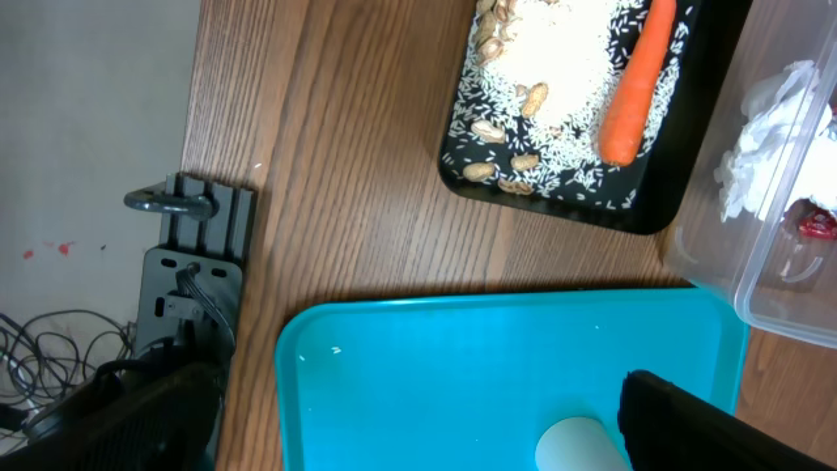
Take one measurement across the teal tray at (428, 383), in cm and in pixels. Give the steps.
True span: about 41.6 cm
Edges: (279, 391), (740, 374)
Span in pixels = sqrt((740 - 279)^2 + (391 - 374)^2) = 461 px
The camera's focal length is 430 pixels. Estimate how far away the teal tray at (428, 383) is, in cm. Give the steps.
Depth = focal length * true span / span in pixels = 430 * 41.6 / 461 = 38.8 cm
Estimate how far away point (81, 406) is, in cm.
19.9
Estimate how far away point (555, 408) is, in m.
0.393
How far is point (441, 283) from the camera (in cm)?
35.5
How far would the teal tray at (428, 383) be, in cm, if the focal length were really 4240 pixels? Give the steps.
Depth = focal length * true span / span in pixels = 4240 * 41.6 / 461 = 382.6 cm
